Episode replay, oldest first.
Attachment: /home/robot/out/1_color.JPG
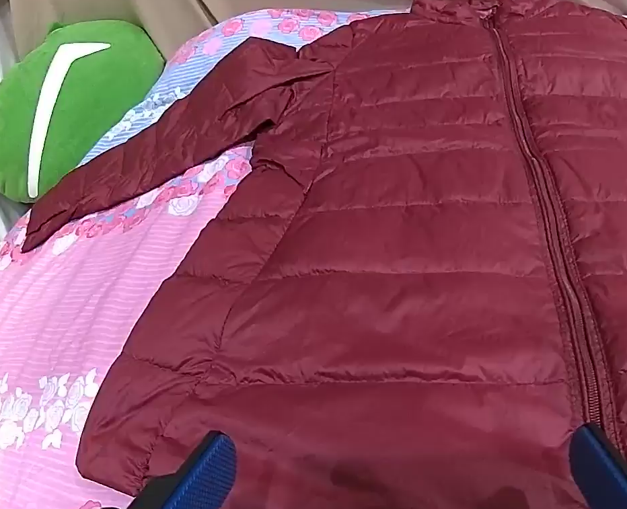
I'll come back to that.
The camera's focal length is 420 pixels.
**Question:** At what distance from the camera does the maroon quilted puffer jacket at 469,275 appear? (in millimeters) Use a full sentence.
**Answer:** The maroon quilted puffer jacket at 469,275 appears at a camera distance of 209 mm.

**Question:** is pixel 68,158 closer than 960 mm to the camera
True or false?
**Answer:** true

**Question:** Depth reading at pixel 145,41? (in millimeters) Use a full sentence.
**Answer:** The picture puts pixel 145,41 at a depth of 656 mm.

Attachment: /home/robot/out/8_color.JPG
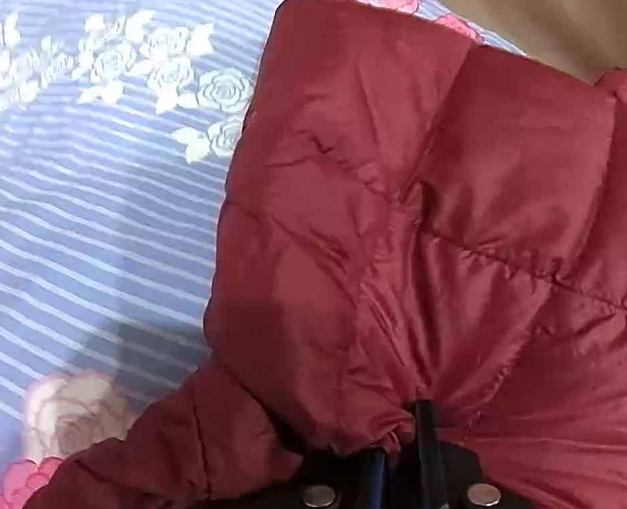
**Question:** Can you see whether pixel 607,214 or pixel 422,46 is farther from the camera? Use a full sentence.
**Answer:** Comparing pixel 607,214 with pixel 422,46, the object at greater depth is pixel 422,46.

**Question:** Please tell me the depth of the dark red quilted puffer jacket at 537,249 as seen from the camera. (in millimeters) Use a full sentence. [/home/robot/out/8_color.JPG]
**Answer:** The dark red quilted puffer jacket at 537,249 is at a depth of 133 mm.

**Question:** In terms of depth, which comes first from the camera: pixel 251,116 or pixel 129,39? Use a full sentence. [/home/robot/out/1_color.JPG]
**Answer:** Looking at pixel 251,116 and pixel 129,39, what sits nearer the lens is pixel 251,116.

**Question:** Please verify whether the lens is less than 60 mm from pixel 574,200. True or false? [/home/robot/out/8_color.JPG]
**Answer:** false

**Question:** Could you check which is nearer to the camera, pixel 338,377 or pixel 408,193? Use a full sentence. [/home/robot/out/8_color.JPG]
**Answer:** Comparing pixel 338,377 and pixel 408,193, the smaller distance from the camera belongs to pixel 338,377.

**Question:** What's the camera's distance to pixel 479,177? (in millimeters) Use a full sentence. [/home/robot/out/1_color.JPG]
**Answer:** Judging by eye, pixel 479,177 is 270 mm from the camera.

